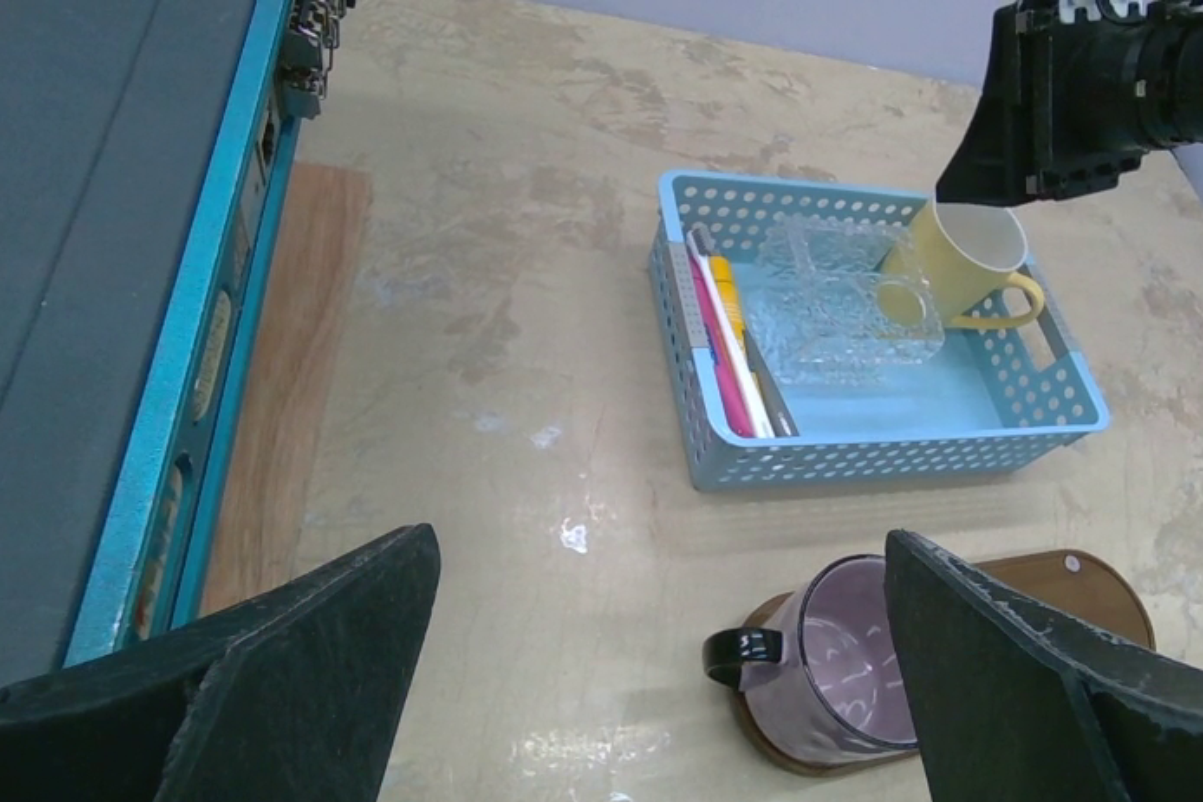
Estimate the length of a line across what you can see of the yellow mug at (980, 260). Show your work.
Actual size ~ 8.9 cm
Endpoints: (937, 313), (1016, 218)
Size in pixels = sqrt((1016 - 937)**2 + (313 - 218)**2) = 124 px
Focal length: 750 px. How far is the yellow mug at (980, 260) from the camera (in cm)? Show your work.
Depth = focal length * actual size / size in pixels = 750 * 8.9 / 124 = 53.8 cm
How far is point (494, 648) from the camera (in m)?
0.404
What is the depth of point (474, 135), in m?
0.582
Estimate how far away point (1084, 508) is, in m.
0.579
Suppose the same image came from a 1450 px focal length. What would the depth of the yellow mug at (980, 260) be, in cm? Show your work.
Depth = focal length * actual size / size in pixels = 1450 * 8.9 / 124 = 104.1 cm
